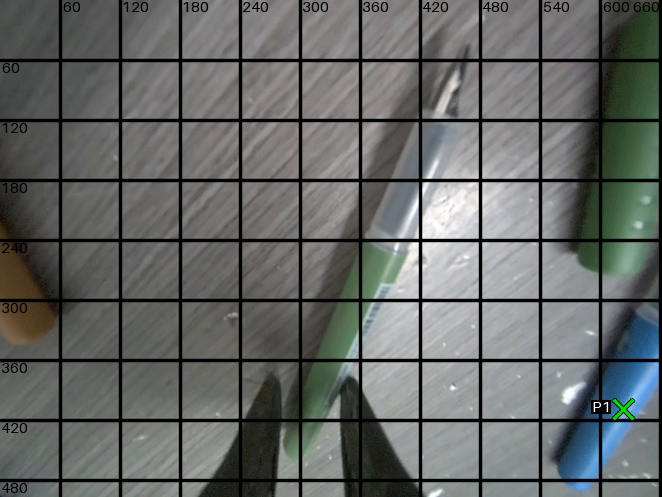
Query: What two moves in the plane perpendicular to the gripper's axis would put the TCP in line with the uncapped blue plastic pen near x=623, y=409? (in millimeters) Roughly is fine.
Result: Right 114 millimeters, down 9 millimeters.
